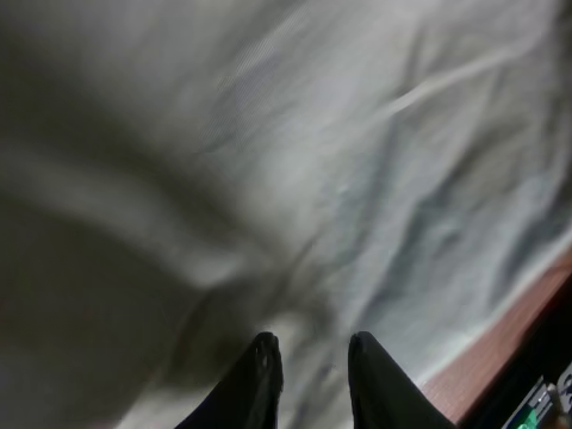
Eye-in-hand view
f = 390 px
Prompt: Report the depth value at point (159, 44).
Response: 0.087 m

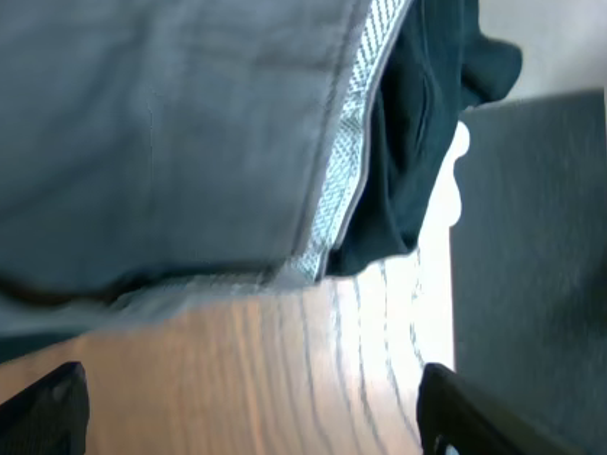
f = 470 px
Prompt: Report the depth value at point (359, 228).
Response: 0.169 m

